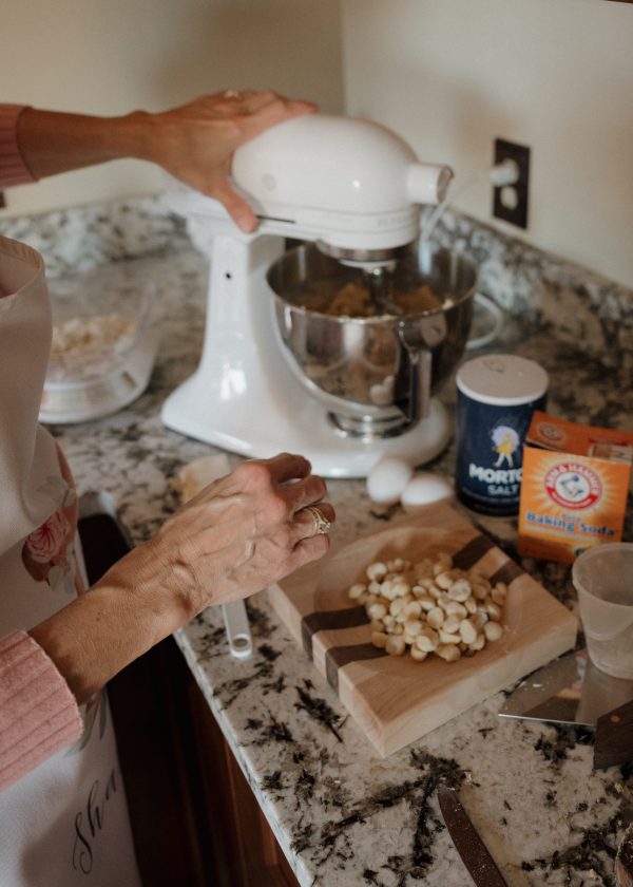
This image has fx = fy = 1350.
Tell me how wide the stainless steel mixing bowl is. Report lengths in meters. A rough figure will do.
0.2
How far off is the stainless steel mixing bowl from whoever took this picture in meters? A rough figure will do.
1.3
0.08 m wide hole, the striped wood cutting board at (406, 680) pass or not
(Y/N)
N
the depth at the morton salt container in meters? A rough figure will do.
1.2
